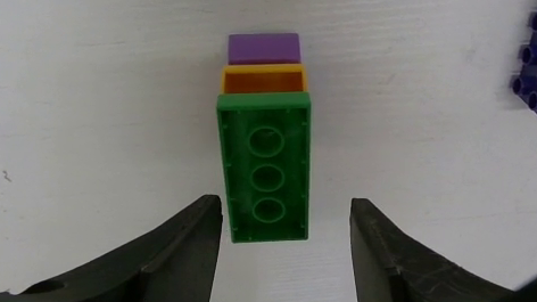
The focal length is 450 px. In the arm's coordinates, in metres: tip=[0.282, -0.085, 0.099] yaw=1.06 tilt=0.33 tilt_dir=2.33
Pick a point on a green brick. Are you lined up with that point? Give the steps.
Green brick: pixel (264, 127)
Where the gripper would land: (280, 173)
Error right in the image ≈ -0.005 m
Error up in the image ≈ 0.020 m
Image right, in the arm's axes = (cos(yaw), sin(yaw)) = (cos(1.06), sin(1.06)) = (0.489, 0.872)
Image up, in the arm's axes = (-sin(yaw), cos(yaw)) = (-0.872, 0.489)
Move = error right × image right + error up × image up = -0.005 × (0.489, 0.872) + 0.020 × (-0.872, 0.489) = (-0.020, 0.005) m
New position = tip + move = (0.282, -0.085) + (-0.020, 0.005) = (0.262, -0.080) m
Length of the move = √((-0.020)² + 0.005²) = 0.021 m
Lined up (within 0.02 m)? 0.021 ≥ 0.02, so no
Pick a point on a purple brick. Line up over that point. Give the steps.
Purple brick: pixel (261, 47)
Where the gripper would land: (280, 173)
Error right in the image ≈ -0.004 m
Error up in the image ≈ 0.030 m
Image right, in the arm's axes = (cos(yaw), sin(yaw)) = (cos(1.06), sin(1.06)) = (0.489, 0.872)
Image up, in the arm's axes = (-sin(yaw), cos(yaw)) = (-0.872, 0.489)
Move = error right × image right + error up × image up = -0.004 × (0.489, 0.872) + 0.030 × (-0.872, 0.489) = (-0.028, 0.011) m
New position = tip + move = (0.282, -0.085) + (-0.028, 0.011) = (0.254, -0.074) m
Length of the move = √((-0.028)² + 0.011²) = 0.030 m
Lined up to begin with (within 0.02 m)? 0.030 ≥ 0.02, so no
